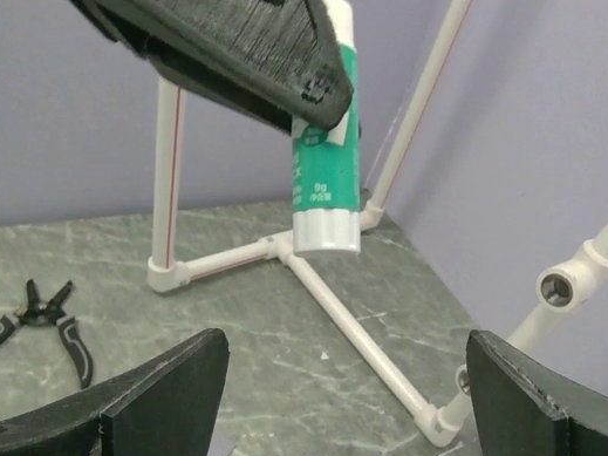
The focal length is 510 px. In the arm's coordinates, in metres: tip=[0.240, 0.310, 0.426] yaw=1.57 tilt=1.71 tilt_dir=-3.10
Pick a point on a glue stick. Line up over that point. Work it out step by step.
Glue stick: at (326, 176)
Spot straight below the gripper: below the picture
Offset right in the picture ≈ -0.017 m
Offset up in the picture ≈ 0.025 m
Picture right, in the arm's axes = (cos(yaw), sin(yaw)) = (cos(1.57), sin(1.57)) = (0.001, 1.000)
Picture up, in the arm's axes = (-sin(yaw), cos(yaw)) = (-1.000, 0.001)
Move = offset right * picture right + offset up * picture up = -0.017 * (0.001, 1.000) + 0.025 * (-1.000, 0.001) = (-0.025, -0.017) m
New position = tip + move = (0.240, 0.310) + (-0.025, -0.017) = (0.215, 0.293) m
Length of the move = sqrt((-0.025)^2 + (-0.017)^2) = 0.030 m
Lined up before the move (within 0.02 m)? 0.030 >= 0.02, so no
